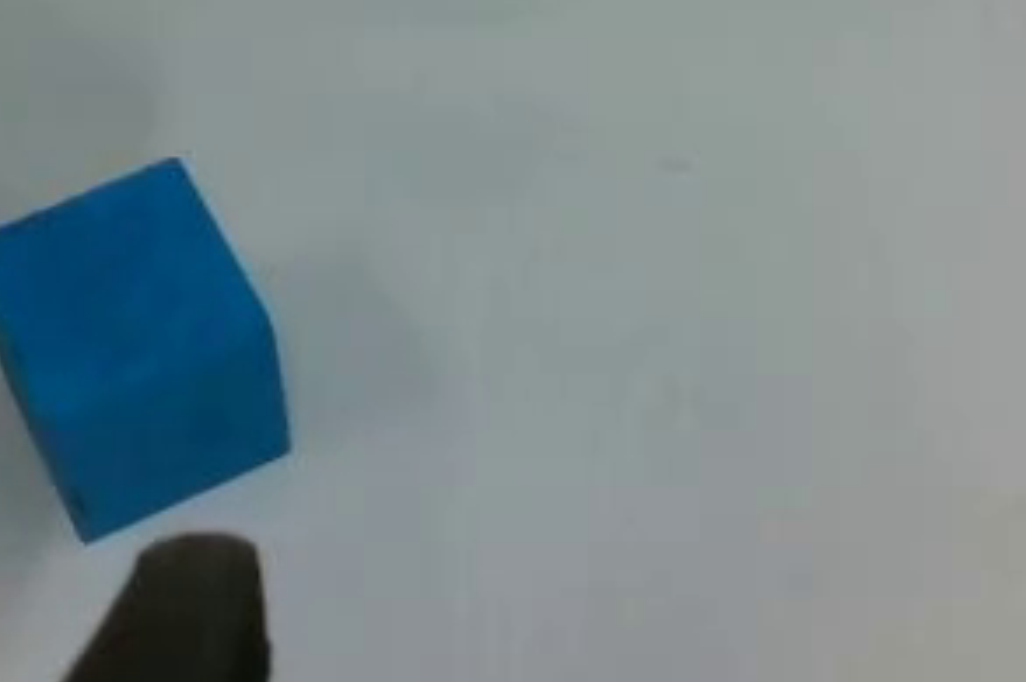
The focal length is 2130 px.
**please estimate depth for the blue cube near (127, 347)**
41.6 cm

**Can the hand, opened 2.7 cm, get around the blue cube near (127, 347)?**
no

